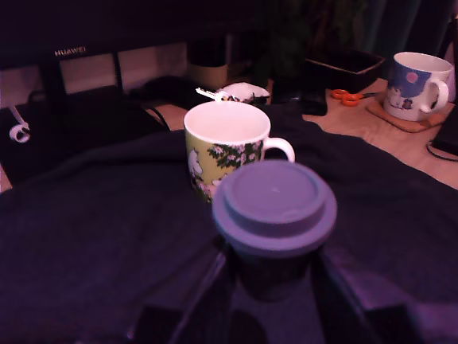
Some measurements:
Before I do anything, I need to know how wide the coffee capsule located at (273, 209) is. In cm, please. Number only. 3.2
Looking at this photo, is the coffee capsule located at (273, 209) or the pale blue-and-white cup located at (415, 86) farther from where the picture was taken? pale blue-and-white cup
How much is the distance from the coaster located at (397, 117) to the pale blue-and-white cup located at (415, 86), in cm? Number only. 5.5
